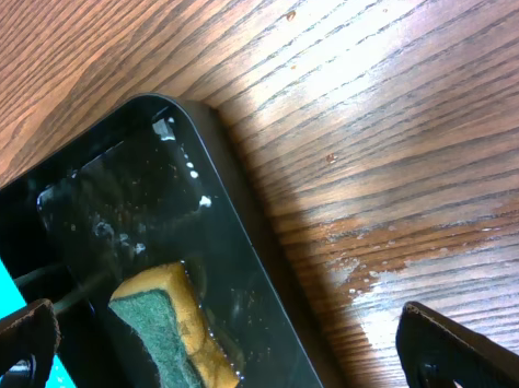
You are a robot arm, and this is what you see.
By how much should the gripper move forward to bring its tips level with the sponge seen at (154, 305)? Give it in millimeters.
92
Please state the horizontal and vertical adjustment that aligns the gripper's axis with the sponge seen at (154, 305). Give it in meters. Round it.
left 0.04, down 0.08
